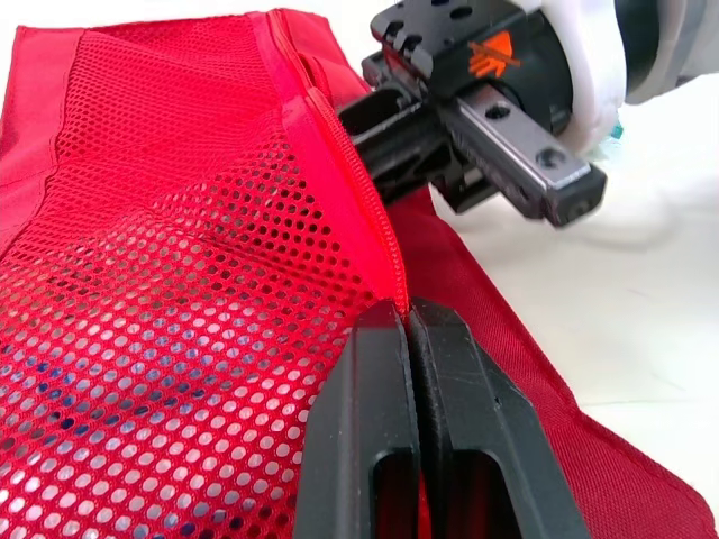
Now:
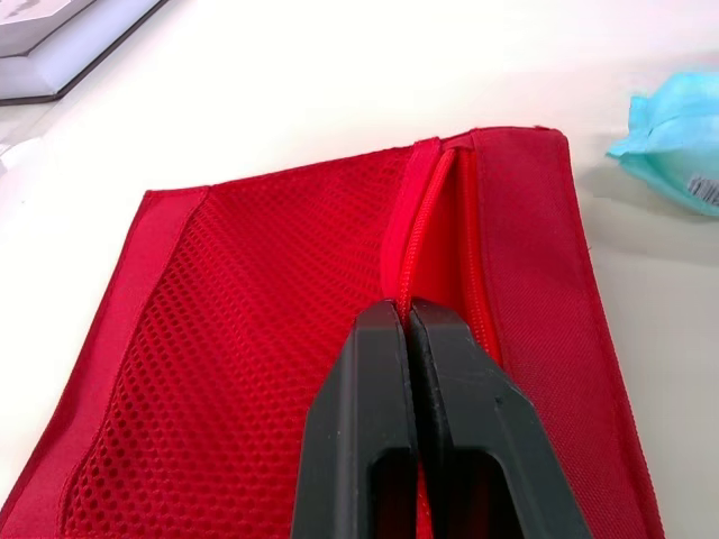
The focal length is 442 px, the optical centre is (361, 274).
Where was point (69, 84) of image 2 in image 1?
out of view
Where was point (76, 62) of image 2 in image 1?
out of view
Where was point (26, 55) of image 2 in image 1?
out of view
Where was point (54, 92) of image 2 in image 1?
out of view
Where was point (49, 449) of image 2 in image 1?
out of view
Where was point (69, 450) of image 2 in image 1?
out of view
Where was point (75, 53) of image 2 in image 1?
out of view
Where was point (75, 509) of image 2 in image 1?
out of view
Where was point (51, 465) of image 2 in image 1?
out of view
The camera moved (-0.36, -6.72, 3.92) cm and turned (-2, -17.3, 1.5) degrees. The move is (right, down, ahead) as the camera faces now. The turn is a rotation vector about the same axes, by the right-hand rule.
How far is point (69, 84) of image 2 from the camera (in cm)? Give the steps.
Match in image 1: out of view, so can't triangulate
Depth ≈ 37.3 cm
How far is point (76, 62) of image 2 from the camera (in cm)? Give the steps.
Match in image 1: out of view, so can't triangulate
Depth ≈ 35.5 cm
